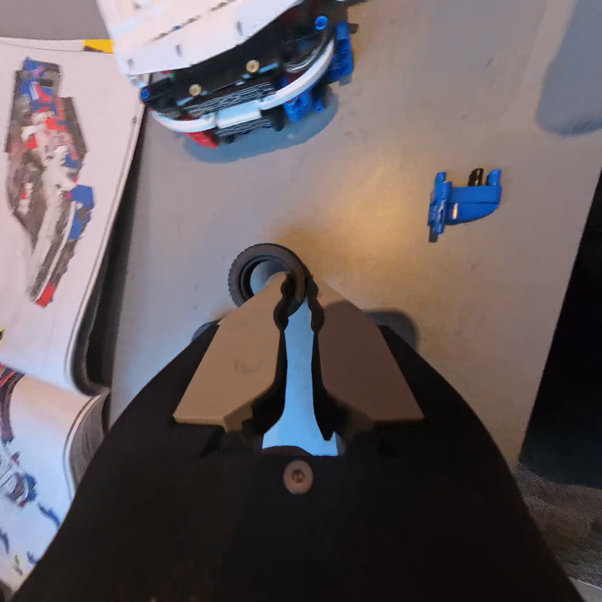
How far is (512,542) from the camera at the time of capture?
44mm

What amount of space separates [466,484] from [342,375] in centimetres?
3.6

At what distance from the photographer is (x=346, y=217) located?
0.492 feet

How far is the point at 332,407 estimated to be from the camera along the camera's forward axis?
0.227 ft

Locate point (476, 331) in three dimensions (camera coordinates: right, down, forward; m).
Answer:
(0.096, 0.017, 0.138)

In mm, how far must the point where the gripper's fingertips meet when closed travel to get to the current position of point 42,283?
208

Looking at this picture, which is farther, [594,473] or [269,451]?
[594,473]

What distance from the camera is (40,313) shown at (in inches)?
7.66

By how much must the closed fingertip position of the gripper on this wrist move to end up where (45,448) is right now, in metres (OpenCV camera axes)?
(-0.198, 0.130, 0.044)

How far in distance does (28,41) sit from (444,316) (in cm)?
36.4

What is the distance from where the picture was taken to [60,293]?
0.616 ft

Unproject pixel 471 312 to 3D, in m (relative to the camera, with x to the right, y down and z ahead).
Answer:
(0.093, 0.006, 0.138)

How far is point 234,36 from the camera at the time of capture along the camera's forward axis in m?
0.11

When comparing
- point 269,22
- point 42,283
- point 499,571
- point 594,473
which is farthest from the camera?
point 594,473

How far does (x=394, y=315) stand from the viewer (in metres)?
0.15

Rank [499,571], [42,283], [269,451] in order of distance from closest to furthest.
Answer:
[499,571], [269,451], [42,283]

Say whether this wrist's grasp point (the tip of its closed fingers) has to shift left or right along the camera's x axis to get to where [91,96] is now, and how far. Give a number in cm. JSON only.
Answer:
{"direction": "left", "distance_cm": 15.5}

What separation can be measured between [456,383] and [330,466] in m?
0.12

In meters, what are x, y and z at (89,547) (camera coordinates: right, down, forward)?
(-0.035, 0.041, 0.042)

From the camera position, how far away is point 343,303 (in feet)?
0.35

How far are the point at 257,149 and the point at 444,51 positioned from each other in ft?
0.36

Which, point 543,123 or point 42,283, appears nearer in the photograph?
point 543,123

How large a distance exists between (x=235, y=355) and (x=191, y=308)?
119 millimetres

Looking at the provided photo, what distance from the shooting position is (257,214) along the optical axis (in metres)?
0.16

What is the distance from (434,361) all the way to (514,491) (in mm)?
99

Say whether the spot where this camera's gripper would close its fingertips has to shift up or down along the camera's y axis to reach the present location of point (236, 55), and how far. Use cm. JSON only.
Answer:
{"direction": "up", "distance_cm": 10.2}
